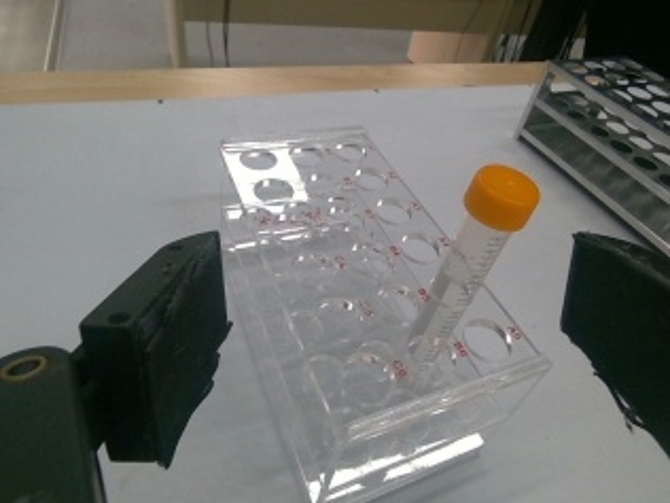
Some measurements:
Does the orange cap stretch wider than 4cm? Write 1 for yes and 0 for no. 0
